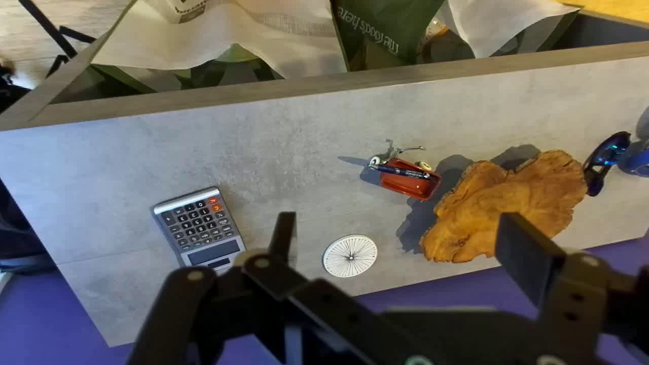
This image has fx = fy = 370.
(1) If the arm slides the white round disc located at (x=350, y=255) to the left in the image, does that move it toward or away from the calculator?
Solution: toward
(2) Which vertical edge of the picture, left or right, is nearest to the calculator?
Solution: left
